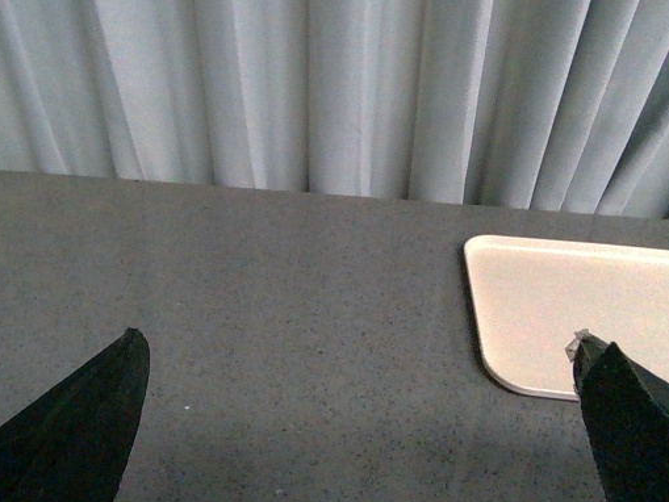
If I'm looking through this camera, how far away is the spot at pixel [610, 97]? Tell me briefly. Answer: It's 584 mm away.
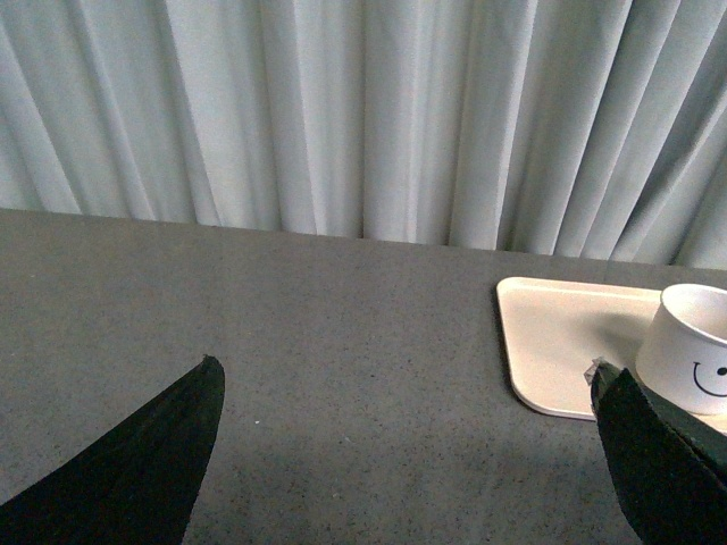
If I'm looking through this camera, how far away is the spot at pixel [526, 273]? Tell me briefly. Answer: It's 627 mm away.
